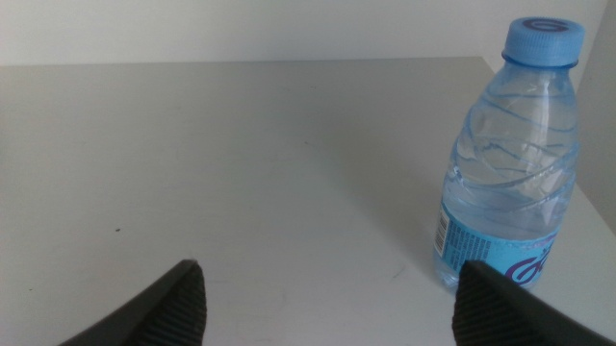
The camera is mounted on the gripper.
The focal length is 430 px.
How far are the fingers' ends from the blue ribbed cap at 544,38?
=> 14.7 cm.
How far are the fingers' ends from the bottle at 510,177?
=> 13.7 cm.
